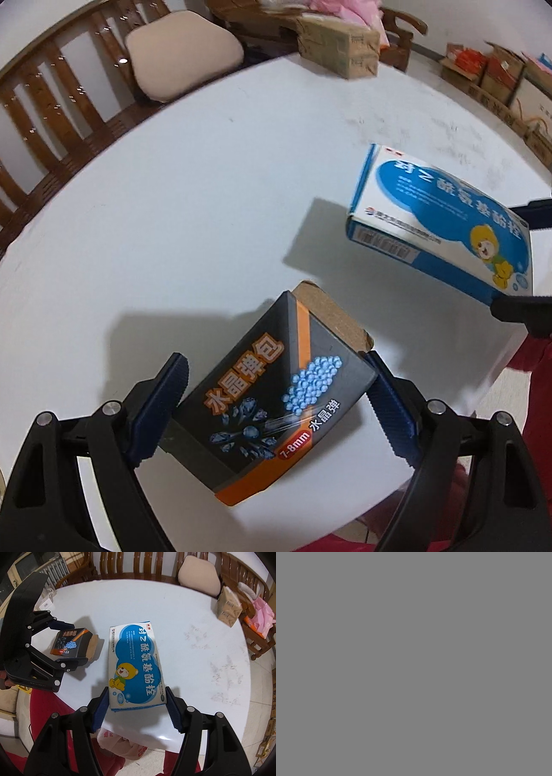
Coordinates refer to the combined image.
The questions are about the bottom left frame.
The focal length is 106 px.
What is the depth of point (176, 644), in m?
0.193
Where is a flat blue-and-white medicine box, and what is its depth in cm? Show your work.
Position in the image: (136, 665)
Edge pixels: (108, 670), (160, 662)
Apparent size = sqrt((160 - 108)^2 + (670 - 662)^2) = 53 px
Physical size: about 5.8 cm
Depth = focal length * physical size / apparent size = 106 * 5.8 / 53 = 11.6 cm
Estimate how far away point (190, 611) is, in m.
0.235
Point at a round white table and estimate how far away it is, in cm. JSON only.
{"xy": [189, 624], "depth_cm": 21.3}
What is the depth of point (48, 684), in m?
0.083
